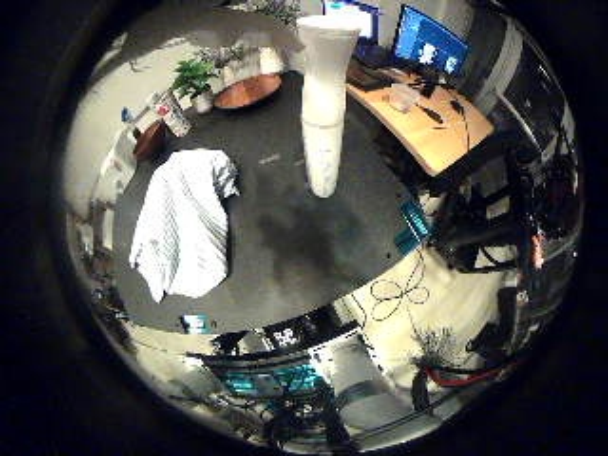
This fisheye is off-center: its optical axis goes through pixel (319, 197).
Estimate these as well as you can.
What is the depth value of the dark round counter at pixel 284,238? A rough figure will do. 249 mm
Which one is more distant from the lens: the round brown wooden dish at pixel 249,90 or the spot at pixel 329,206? the round brown wooden dish at pixel 249,90
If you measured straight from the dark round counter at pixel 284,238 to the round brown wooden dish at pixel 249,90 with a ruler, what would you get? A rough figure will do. 547 mm
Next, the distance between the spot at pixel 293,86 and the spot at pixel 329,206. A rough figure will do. 532 mm
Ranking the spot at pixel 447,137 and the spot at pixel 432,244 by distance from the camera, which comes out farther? the spot at pixel 432,244
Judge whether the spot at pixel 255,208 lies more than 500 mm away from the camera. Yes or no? no
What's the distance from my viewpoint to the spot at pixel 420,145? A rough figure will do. 381 mm
